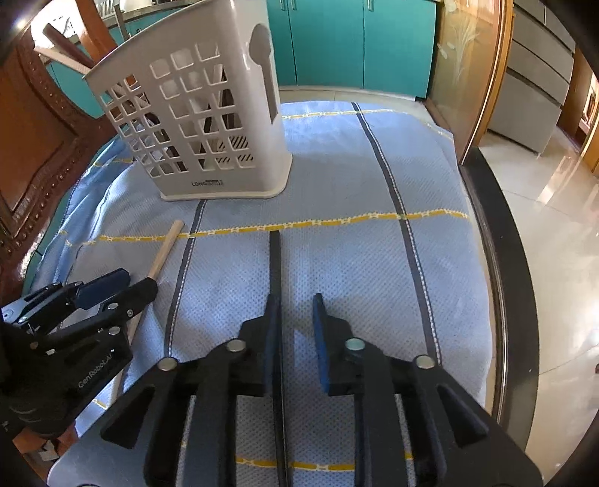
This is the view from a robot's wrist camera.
From where the camera stands, is the surface at (262, 237) or the surface at (433, 131) closer? The surface at (262, 237) is the nearer one.
Depth of the black chopstick from the viewer? Report lengths in inches. I'd say 6.1 inches.
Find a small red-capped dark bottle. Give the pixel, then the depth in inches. I can't see the small red-capped dark bottle here.
Which sits in front relative to the camera, the surface at (345, 129) or the surface at (403, 277)? The surface at (403, 277), I think.
